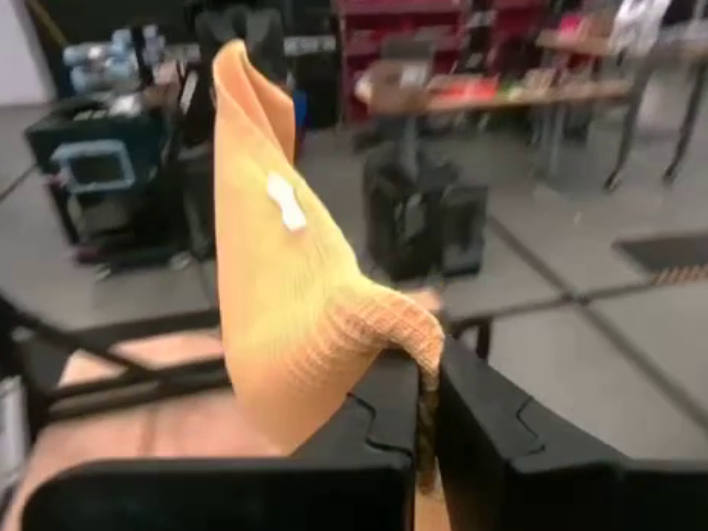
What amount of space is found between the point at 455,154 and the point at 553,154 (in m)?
0.957

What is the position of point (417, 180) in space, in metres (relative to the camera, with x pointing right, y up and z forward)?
(0.331, 0.436, 2.551)

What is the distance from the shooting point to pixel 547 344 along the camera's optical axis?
217.5cm

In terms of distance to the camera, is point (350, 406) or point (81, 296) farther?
point (81, 296)

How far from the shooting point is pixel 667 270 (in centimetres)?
259.3

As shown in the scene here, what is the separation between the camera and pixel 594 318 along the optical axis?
2307mm

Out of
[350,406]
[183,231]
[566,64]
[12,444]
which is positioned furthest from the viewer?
[566,64]

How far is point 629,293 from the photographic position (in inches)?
96.19

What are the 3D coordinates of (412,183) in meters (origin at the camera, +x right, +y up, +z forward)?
(0.305, 0.417, 2.536)

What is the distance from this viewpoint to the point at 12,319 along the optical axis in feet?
2.430

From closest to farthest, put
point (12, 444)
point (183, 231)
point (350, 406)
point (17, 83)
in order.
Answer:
1. point (350, 406)
2. point (12, 444)
3. point (183, 231)
4. point (17, 83)

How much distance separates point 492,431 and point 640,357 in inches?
92.78

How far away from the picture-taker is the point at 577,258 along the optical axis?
9.052ft

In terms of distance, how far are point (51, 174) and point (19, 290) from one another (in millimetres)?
693

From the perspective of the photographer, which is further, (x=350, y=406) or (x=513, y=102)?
(x=513, y=102)

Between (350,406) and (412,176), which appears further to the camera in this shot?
(412,176)

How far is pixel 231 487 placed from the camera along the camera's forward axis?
3.5 centimetres

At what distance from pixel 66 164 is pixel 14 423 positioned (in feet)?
6.894

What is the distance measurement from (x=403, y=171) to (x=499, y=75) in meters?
1.333

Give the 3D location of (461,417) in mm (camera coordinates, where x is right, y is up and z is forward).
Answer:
(17, -24, 76)

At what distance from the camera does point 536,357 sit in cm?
210.3

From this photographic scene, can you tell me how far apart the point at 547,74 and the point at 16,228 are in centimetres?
382.4

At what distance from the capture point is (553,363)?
206.8 centimetres
